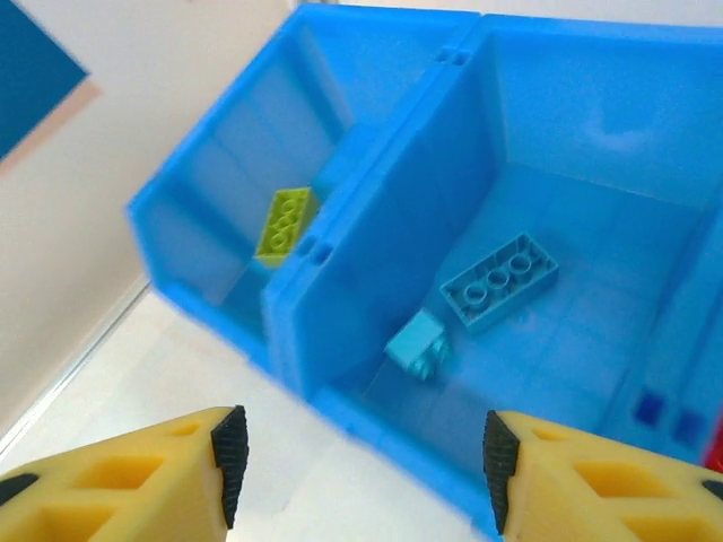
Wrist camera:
18 mm: is the blue lego @ column 517, row 271 wider than that?
=> Yep.
How long is the blue lego @ column 517, row 271, measured along its longest visible side? Measure in millimeters. Leave out the unit.
=> 65
